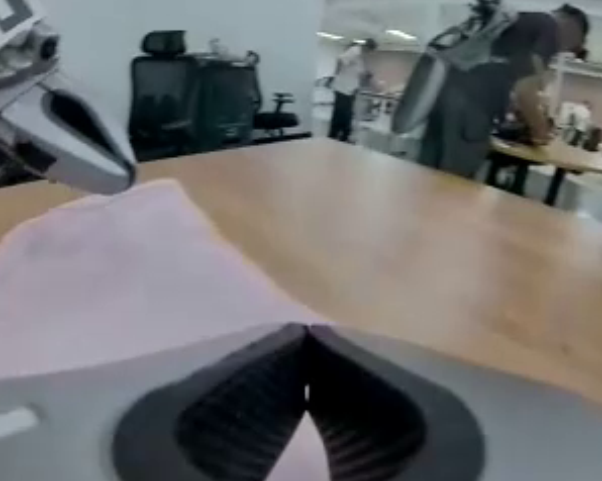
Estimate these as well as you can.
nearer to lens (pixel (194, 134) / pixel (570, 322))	pixel (570, 322)
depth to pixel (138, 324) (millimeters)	244
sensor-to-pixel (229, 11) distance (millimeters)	2553
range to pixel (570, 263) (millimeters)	363
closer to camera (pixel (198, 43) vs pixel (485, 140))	pixel (485, 140)
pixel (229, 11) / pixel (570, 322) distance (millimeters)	3511
